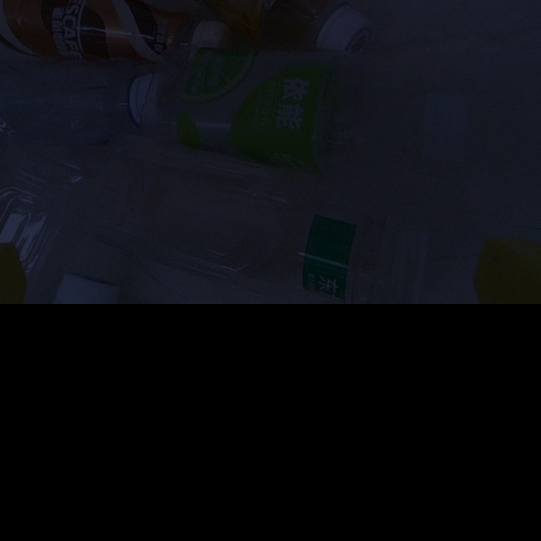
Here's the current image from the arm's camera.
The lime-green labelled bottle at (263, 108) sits 8.7 inches from the camera.
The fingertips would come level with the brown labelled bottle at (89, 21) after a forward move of 8.3 inches.
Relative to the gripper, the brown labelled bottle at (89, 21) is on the left.
